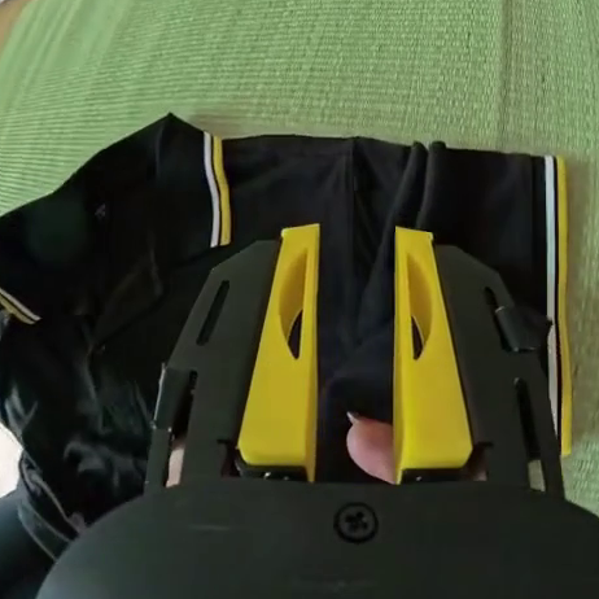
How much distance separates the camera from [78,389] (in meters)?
0.445

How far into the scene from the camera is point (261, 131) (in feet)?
1.257

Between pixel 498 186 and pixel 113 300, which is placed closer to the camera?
pixel 498 186

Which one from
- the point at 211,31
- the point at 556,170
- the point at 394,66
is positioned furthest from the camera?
the point at 211,31

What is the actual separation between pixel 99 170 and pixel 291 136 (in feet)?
0.859

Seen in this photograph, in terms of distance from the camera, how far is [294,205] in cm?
36.0

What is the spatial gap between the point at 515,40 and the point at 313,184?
278 mm

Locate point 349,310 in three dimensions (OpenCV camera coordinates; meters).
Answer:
(0.046, 0.011, 0.338)

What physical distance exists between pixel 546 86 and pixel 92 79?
2.261 feet

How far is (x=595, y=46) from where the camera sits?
0.797 feet

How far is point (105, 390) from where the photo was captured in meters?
0.428

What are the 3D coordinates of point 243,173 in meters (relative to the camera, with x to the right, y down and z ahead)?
(-0.065, -0.137, 0.383)

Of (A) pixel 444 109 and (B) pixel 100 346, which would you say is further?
(B) pixel 100 346

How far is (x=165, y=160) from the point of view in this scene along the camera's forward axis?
1.342 feet

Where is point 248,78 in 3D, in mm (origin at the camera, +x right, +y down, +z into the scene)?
(-71, -267, 392)

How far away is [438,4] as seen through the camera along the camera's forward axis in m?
0.307

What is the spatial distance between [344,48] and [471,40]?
146mm

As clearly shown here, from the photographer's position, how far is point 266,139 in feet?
1.229

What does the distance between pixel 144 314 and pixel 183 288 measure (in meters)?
0.064

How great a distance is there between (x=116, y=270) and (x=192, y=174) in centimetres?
16.0

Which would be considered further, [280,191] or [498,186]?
[280,191]

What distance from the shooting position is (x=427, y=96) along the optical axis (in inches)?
12.47

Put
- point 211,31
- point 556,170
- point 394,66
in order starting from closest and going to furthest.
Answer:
point 556,170 → point 394,66 → point 211,31
